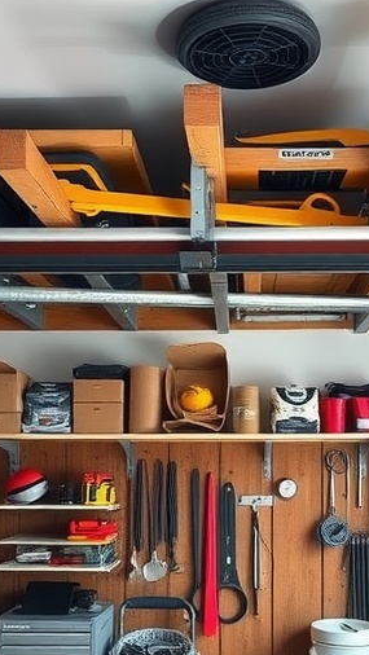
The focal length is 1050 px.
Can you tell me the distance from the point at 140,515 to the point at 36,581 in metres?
0.65

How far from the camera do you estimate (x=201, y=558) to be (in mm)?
5740

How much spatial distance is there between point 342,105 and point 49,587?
3216 mm

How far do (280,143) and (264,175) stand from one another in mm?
180

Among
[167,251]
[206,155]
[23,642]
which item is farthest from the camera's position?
[23,642]

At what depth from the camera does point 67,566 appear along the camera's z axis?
5.42 m

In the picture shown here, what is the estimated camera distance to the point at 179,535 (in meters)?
5.80

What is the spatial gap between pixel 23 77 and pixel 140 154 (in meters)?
0.81

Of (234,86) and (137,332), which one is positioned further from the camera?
(137,332)

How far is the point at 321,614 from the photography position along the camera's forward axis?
5.73 m

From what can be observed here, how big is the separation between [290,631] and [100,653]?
3.54 feet

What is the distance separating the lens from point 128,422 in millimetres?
5586

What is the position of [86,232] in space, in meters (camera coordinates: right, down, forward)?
(-0.29, -0.28, 3.09)

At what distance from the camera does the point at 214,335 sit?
235 inches

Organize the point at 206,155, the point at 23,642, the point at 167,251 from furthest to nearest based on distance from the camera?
the point at 23,642
the point at 167,251
the point at 206,155

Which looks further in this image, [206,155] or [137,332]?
[137,332]

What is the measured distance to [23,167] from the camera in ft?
8.50

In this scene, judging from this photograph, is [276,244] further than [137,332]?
No

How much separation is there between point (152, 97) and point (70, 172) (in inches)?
13.2

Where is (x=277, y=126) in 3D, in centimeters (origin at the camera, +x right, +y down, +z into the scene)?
(31, -66, 341)

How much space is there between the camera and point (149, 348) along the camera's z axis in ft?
19.5

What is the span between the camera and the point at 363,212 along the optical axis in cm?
391

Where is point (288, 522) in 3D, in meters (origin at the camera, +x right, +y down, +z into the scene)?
(0.57, 1.06, 5.78)
